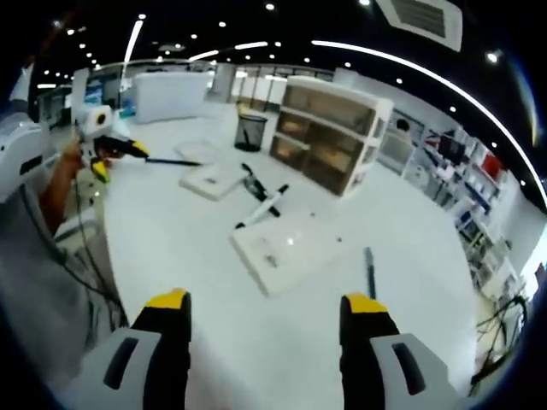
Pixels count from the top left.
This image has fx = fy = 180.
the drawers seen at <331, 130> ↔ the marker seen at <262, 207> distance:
22.0 centimetres
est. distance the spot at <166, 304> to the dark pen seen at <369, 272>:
25.2 centimetres
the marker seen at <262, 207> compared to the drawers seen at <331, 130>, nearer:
the marker
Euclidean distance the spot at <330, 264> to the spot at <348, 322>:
15.4 centimetres
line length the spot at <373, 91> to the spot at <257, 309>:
596.9 centimetres
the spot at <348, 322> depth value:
7.6 centimetres
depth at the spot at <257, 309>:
15.9 centimetres
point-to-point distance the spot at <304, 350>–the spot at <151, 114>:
94.6 centimetres
